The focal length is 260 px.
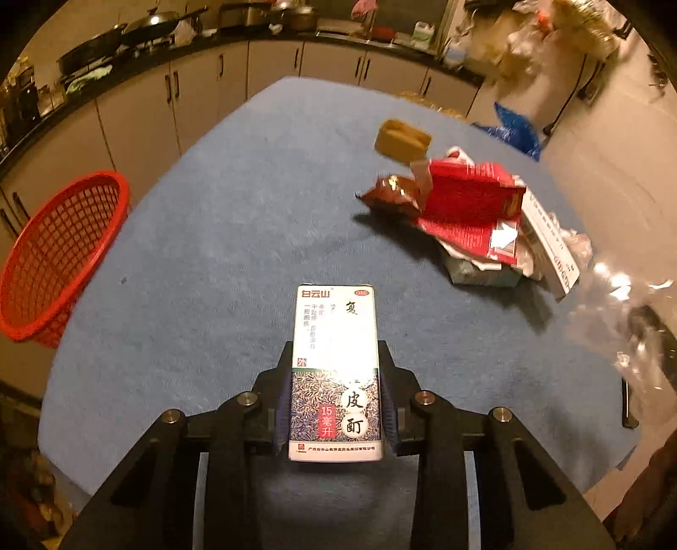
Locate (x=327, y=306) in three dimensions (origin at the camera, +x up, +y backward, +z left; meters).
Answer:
(-0.011, -0.112, 0.004)

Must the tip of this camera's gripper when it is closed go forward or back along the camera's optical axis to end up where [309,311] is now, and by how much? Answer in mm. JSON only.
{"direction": "back", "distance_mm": 19}

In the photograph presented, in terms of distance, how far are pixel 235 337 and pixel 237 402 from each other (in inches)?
2.57

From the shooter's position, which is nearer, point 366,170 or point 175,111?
point 366,170

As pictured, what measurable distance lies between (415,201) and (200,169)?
197mm

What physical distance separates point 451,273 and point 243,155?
0.223 metres

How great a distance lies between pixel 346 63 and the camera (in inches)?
44.35

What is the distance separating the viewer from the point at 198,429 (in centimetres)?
6.5

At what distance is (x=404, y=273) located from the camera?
7.16 inches

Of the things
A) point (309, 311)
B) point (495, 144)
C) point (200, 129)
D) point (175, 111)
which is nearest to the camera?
point (309, 311)

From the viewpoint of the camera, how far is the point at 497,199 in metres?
0.161

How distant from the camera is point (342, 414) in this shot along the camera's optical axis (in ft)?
0.299

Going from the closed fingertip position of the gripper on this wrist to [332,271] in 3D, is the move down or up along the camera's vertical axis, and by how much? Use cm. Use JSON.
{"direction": "up", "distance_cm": 4.1}

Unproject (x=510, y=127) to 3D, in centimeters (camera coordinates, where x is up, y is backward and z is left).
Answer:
(58.1, -69.0, -66.0)

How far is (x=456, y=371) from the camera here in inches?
5.74

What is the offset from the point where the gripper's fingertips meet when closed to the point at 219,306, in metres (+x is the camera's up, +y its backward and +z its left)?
(0.020, -0.011, 0.068)

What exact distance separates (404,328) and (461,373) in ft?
0.162

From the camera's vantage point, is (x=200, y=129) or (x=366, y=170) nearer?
(x=366, y=170)

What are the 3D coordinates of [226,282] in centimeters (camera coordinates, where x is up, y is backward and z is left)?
(-0.1, -15.1, 6.8)

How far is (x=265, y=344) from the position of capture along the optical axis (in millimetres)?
135

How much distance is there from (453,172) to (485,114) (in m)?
1.430

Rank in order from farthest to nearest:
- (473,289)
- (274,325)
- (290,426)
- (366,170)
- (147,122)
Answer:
(147,122) → (366,170) → (473,289) → (274,325) → (290,426)

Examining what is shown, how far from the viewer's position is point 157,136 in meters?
0.741

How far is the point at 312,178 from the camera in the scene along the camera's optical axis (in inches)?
8.84

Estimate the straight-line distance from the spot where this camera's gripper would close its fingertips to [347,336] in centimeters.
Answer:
2.7

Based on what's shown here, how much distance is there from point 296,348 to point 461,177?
0.160 metres

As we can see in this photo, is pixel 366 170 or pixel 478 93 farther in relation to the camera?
pixel 478 93
